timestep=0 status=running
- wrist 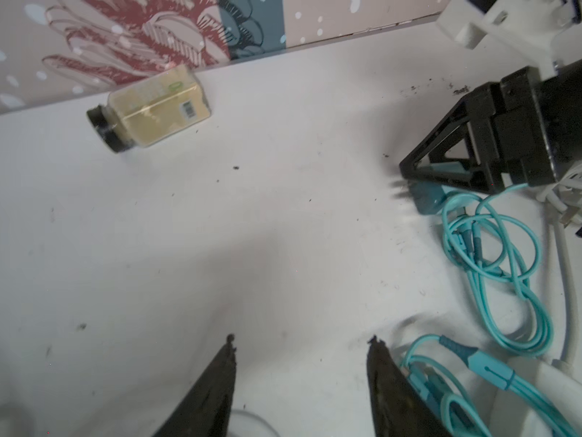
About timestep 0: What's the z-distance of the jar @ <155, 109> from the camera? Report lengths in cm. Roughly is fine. approx. 24 cm
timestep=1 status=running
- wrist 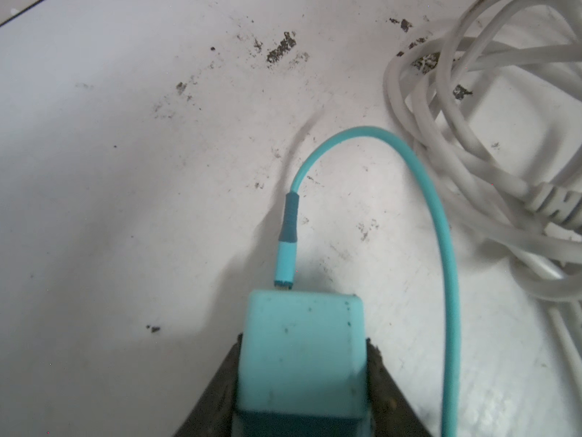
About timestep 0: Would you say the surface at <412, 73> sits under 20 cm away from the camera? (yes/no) no
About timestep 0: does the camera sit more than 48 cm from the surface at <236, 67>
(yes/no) no
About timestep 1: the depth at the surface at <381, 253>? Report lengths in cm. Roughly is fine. approx. 11 cm
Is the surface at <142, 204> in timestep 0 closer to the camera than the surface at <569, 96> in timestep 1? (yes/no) no
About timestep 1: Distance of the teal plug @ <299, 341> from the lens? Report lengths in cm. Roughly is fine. approx. 8 cm
